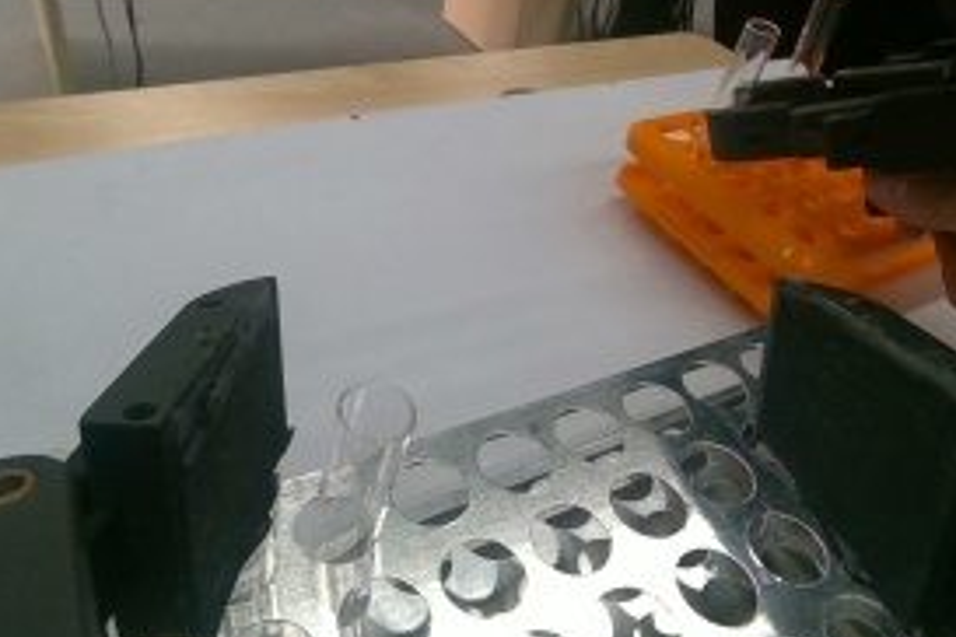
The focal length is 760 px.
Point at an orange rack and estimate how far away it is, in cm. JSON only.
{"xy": [768, 218], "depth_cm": 33.7}
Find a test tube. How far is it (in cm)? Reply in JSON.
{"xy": [761, 29], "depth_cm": 32.9}
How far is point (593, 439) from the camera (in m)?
0.195
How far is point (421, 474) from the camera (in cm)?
17.9
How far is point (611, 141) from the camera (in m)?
0.474
